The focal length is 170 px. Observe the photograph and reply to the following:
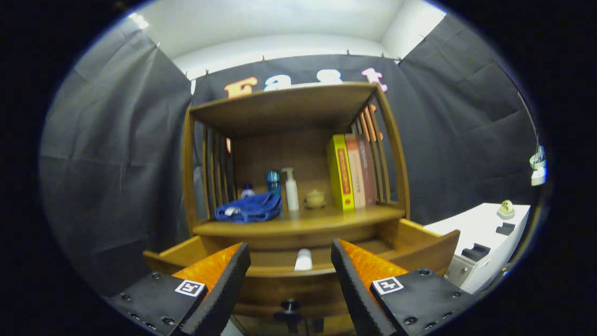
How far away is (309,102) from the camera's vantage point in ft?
1.70

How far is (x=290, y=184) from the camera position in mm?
700

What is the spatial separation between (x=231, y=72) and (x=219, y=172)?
132.2cm

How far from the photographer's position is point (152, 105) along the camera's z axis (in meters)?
0.74

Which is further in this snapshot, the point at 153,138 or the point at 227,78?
the point at 227,78

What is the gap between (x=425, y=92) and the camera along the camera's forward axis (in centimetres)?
112.6

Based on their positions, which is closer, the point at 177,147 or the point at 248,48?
the point at 177,147

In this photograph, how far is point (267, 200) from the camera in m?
0.54

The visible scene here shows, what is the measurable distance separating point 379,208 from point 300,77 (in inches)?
50.77

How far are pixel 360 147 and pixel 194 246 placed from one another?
0.61m

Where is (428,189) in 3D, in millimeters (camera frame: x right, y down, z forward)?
(973, 164, 1026)

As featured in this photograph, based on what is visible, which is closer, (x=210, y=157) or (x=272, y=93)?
(x=272, y=93)

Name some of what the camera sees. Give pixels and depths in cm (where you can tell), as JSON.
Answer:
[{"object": "top shelf", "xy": [287, 102], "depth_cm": 50.1}, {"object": "blue-capped bottle", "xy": [272, 181], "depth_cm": 68.2}, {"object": "countertop", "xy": [313, 221], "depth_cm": 43.3}, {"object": "white pump bottle", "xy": [291, 190], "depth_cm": 69.7}, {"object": "small white tube", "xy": [303, 260]}, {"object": "white table", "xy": [484, 232]}]

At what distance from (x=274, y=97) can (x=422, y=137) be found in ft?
3.96

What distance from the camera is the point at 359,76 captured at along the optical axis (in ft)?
4.06

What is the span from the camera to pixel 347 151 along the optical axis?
580mm

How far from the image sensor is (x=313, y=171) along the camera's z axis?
2.452ft

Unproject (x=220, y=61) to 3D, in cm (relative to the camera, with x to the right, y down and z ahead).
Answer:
(-81.9, -134.2, 139.9)
